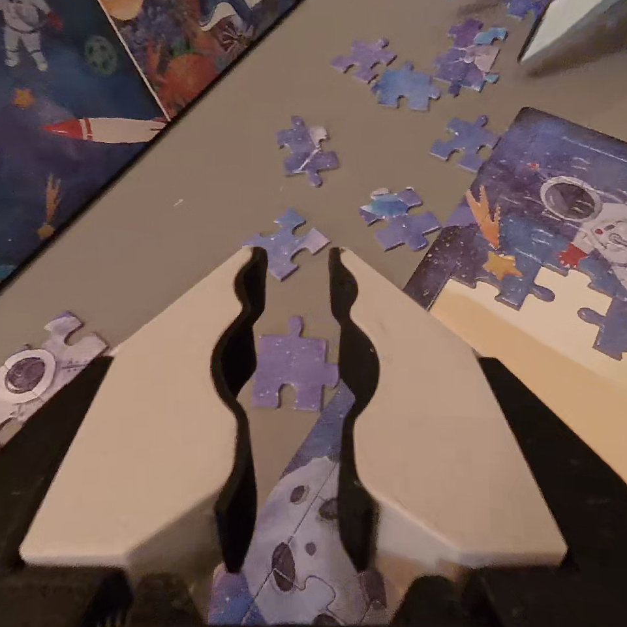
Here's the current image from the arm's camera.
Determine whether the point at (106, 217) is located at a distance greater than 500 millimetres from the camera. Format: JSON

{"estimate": false}

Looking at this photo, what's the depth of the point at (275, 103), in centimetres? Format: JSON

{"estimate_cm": 28.5}

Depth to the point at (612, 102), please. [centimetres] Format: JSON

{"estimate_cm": 28.8}

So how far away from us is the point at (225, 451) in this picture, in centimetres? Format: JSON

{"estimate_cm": 7.7}

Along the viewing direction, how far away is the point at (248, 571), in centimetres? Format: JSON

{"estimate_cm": 17.0}

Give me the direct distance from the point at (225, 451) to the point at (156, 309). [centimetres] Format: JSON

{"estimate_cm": 15.4}

